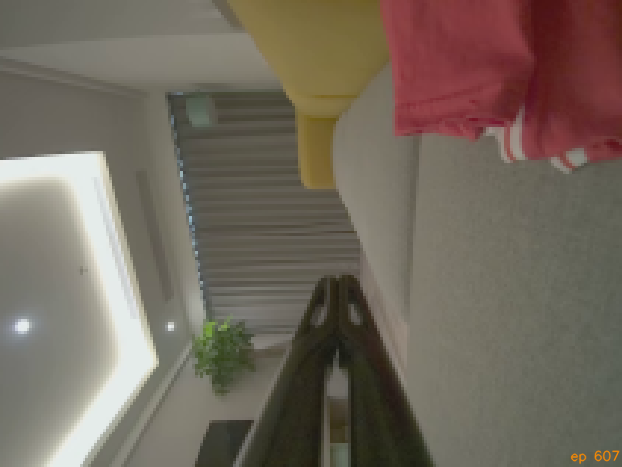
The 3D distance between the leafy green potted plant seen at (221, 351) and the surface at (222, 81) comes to 2.54 m.
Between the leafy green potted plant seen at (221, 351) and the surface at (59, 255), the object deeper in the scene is the leafy green potted plant seen at (221, 351).
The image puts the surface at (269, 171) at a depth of 3.63 m.
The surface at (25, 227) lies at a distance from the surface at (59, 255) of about 0.31 m.
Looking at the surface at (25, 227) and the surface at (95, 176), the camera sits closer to the surface at (25, 227).
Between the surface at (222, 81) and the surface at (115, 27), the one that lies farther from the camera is the surface at (222, 81).
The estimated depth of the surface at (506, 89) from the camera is 0.12 m.
